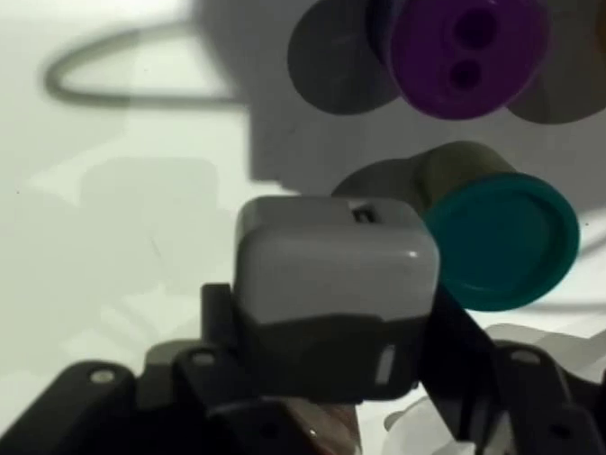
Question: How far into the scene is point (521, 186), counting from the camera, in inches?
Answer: ~9 inches.

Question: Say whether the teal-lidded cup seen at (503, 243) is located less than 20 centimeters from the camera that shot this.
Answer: Nope.

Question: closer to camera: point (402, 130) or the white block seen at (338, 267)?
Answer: The white block seen at (338, 267).

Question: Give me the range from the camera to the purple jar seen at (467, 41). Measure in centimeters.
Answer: ~19 centimeters.

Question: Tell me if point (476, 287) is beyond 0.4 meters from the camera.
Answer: Nope.

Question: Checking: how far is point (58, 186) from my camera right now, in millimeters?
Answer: ~276 millimeters.

